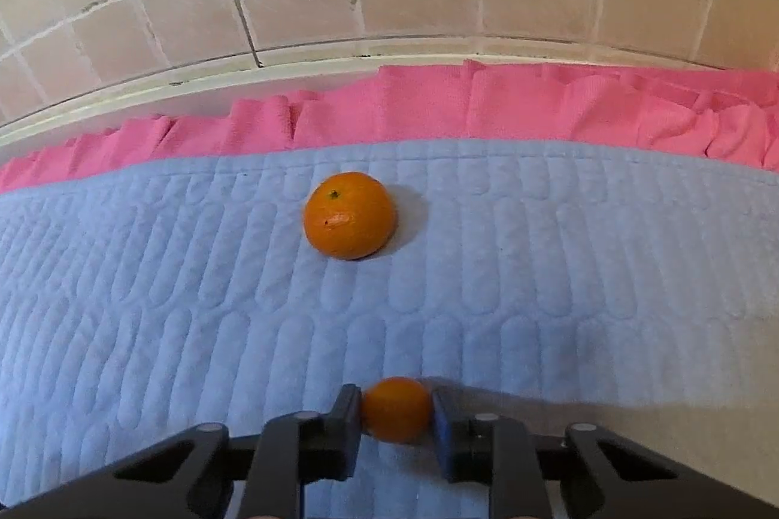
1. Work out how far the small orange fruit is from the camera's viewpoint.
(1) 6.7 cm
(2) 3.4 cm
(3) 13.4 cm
3
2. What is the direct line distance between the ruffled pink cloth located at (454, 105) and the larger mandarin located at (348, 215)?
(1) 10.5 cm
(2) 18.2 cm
1
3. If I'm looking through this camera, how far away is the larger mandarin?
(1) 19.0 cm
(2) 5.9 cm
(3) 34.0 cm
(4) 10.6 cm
1
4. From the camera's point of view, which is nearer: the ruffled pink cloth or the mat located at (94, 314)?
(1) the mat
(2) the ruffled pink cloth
1
